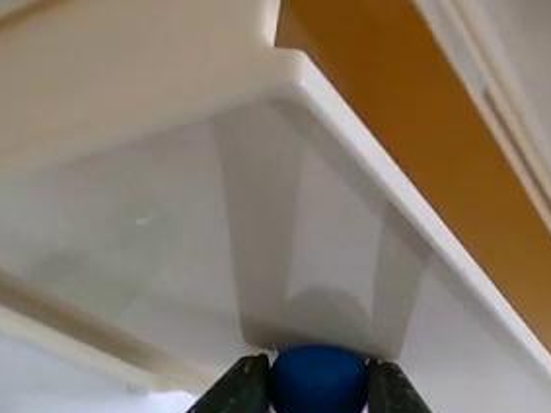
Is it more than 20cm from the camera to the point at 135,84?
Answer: No.
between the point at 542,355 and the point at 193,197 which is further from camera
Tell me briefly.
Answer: The farther one is the point at 542,355.
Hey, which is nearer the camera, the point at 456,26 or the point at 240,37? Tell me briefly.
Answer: The point at 240,37, I think.
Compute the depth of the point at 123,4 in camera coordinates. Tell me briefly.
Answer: The point at 123,4 sits about 9.5cm away.
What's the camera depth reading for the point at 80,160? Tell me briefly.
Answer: Maybe 9.0cm.
